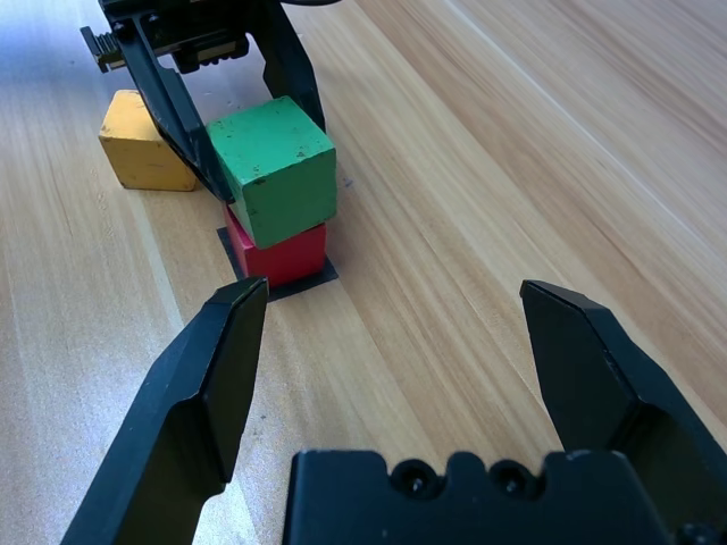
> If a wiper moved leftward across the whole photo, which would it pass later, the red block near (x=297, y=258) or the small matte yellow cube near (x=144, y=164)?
The small matte yellow cube.
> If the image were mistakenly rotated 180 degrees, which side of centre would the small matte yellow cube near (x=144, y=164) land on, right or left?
Right.
